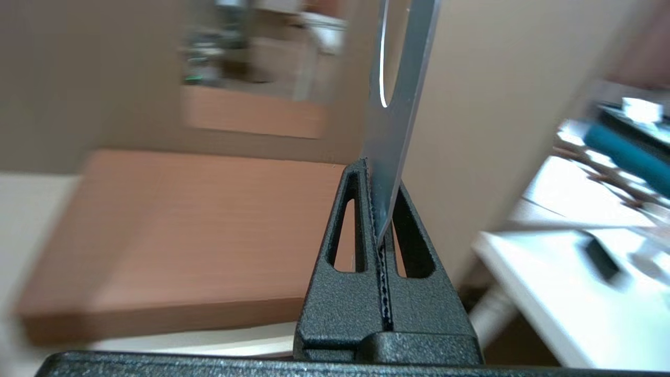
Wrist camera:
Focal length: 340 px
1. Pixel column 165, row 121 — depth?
The depth is 78.3 cm.
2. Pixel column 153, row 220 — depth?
The depth is 64.9 cm.
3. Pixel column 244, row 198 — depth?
The depth is 76.8 cm.
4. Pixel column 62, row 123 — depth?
The depth is 73.2 cm.
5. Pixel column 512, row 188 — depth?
The depth is 52.1 cm.
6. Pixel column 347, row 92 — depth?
The depth is 85.5 cm.
